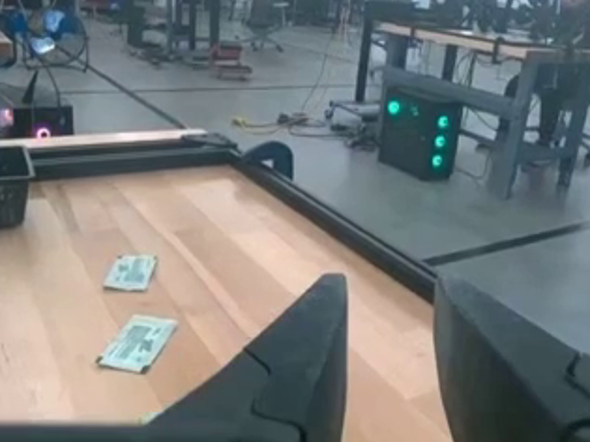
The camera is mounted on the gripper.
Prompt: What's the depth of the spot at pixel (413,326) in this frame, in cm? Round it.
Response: 48 cm

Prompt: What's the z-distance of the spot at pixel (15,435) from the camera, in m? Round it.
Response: 0.03 m

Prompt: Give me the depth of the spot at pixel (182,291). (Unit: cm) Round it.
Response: 51 cm

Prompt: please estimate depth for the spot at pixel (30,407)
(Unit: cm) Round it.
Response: 37 cm

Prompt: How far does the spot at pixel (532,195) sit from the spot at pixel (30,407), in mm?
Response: 3361 mm

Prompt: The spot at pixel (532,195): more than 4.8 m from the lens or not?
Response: no

